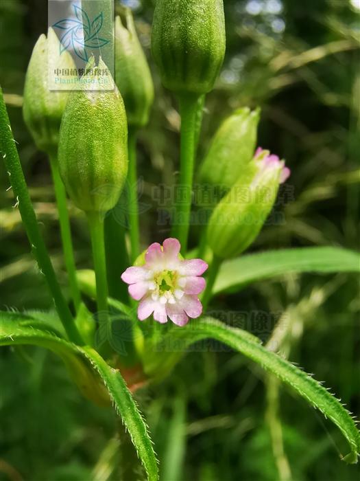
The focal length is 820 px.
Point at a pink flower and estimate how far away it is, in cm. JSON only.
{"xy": [166, 284], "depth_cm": 7.0}
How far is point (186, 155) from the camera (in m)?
0.076
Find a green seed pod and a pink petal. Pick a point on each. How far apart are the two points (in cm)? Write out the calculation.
Green seed pod: pixel (94, 143), depth: about 6.7 cm
Pink petal: pixel (193, 267), depth: about 6.9 cm
Offset across the image: about 1.3 cm
Depth offset = 6.9 - 6.7 = 0.2 cm
Total distance = sqrt(offset across the image^2 + depth offset^2) = sqrt(1.3^2 + 0.2^2) = 1.3 cm
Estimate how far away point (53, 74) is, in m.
0.075
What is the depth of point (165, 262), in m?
0.070
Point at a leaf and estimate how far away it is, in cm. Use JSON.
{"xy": [126, 411], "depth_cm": 6.7}
